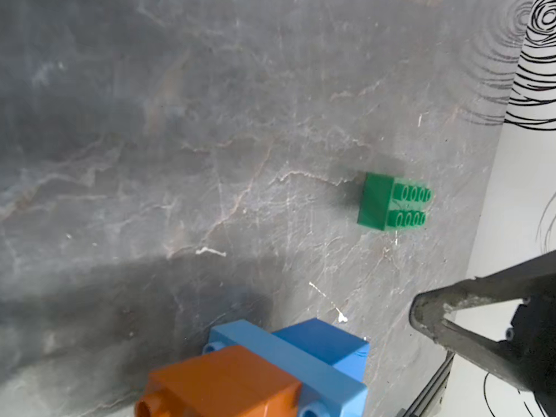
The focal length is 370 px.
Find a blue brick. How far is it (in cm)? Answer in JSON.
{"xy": [313, 335], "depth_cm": 16.9}
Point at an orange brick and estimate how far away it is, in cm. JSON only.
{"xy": [216, 403], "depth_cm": 10.3}
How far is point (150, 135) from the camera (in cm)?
11.3
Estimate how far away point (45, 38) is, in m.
0.086
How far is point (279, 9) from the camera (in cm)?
14.2
